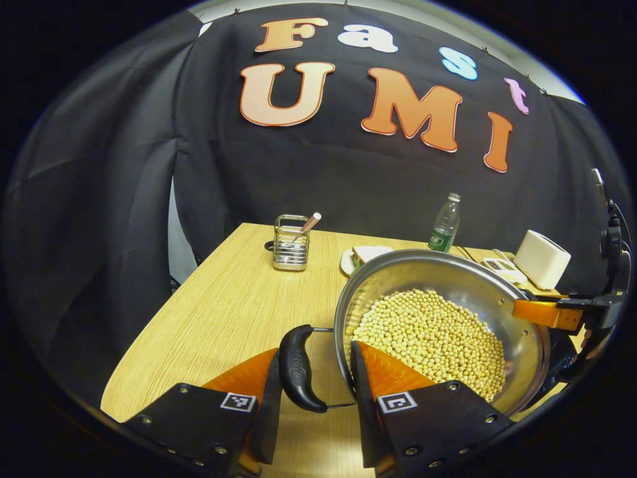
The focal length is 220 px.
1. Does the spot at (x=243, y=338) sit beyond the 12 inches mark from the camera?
nope
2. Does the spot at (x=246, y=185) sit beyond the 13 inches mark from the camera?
yep
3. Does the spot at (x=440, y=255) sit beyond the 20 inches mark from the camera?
nope
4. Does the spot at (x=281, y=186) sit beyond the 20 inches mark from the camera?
yep
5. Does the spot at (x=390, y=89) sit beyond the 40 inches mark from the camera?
nope
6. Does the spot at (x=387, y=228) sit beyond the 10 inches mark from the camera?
yep
